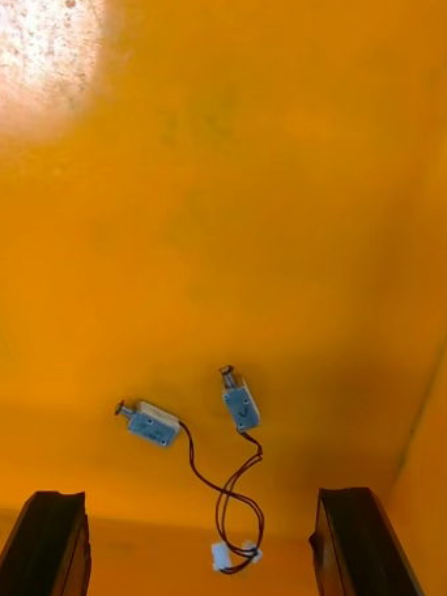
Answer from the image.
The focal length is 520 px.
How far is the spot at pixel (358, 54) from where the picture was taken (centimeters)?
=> 18.7
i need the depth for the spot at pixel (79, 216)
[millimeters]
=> 194
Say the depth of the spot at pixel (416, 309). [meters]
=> 0.224
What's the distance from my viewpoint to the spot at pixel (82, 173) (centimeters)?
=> 18.8
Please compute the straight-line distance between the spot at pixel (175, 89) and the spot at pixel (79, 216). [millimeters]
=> 60
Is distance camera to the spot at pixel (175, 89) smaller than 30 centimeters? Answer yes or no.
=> yes
